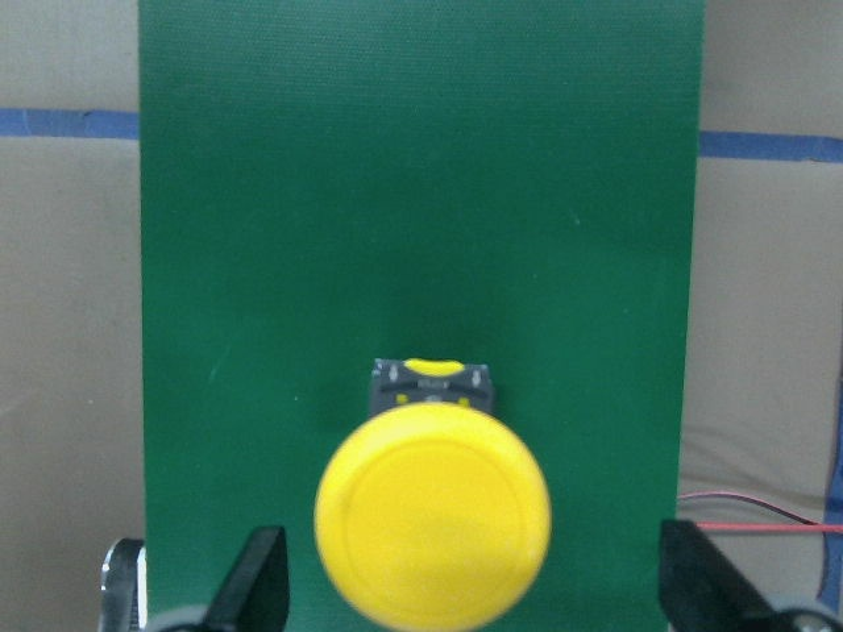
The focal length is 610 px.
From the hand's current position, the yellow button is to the left.
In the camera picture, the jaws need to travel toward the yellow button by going up.
